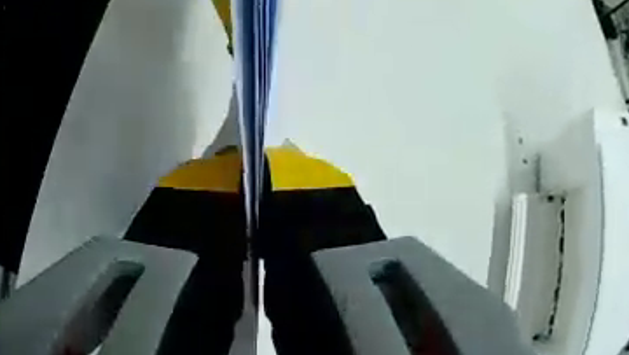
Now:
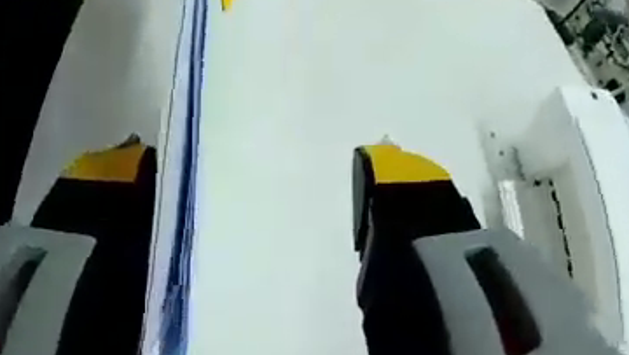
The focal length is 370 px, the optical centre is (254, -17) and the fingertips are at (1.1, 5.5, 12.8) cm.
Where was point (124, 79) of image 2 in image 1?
[170, 57]
